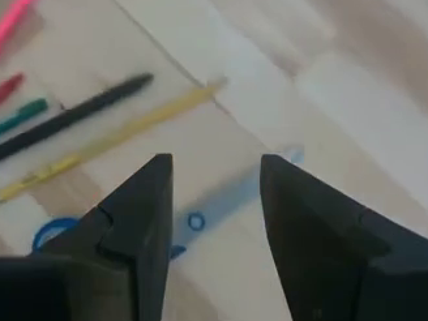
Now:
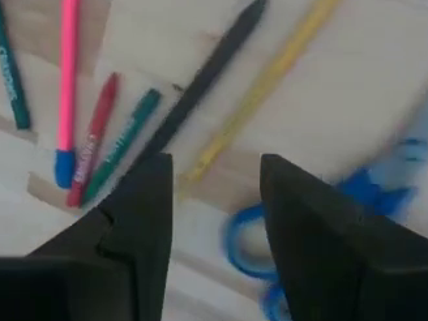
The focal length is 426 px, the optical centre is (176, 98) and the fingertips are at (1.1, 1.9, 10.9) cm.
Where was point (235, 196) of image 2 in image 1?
[62, 206]
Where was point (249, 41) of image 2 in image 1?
[128, 98]
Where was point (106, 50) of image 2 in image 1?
[24, 54]
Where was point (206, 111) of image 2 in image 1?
[72, 133]
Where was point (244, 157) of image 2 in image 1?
[83, 179]
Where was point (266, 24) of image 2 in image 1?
[145, 93]
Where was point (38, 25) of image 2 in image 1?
out of view
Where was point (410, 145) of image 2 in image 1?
[197, 218]
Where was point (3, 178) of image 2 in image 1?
out of view
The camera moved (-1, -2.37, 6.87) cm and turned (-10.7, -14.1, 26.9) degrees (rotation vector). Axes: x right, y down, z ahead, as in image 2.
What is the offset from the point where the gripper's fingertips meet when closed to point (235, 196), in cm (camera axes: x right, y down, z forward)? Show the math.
Same point in image 1: (62, 206)
Lens distortion: small
Without the rotation = (62, 206) rotated by (10.7, 14.1, -26.9) degrees = (207, 139)
Shift in y = 139 − 196 = -57 px
Pixels from centre = 139 − 98 = 41 px
Depth = (focal length × move down − pixels from centre × move ahead) / shift = (426 × (-2.37) − 41 × 6.87) / (-57) = (-1009.62 − 281.67) / (-57) = -1291.29 / (-57) = 22.7 cm
Right of the camera = (x − centre x) × depth / focal length = (235 − 176) × 22.7 / 426 = 3.1 cm
Down from the camera = (y − centre y) × depth / focal length = (196 − 98) × 22.7 / 426 = 5.2 cm
From the fingertips = (right, down, depth) − fingertips = (3.1, 5.2, 22.7) − (1.1, 1.9, 10.9) = (2.0, 3.3, 11.8) cm
Is that point where the fingertips would close? no
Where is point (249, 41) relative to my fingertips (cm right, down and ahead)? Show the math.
Same point in image 1: (128, 98)
Lens distortion: small
Without the rotation = (128, 98) rotated by (10.7, 14.1, -26.9) degrees = (216, 18)
Shift in x = 216 − 249 = -33 px
Pixels from centre = 216 − 176 = 40 px
Depth = (focal length × move right − pixels from centre × move ahead) / shift = (426 × (-1) − 40 × 6.87) / (-33) = (-426 − 274.8) / (-33) = -700.8 / (-33) = 21.2 cm
Right of the camera = (x − centre x) × depth / focal length = (249 − 176) × 21.2 / 426 = 3.6 cm
Down from the camera = (y − centre y) × depth / focal length = (41 − 98) × 21.2 / 426 = -2.8 cm
From the fingertips = (right, down, depth) − fingertips = (3.6, -2.8, 21.2) − (1.1, 1.9, 10.9) = (2.5, -4.7, 10.3) cm
Is that point where the fingertips would close? no
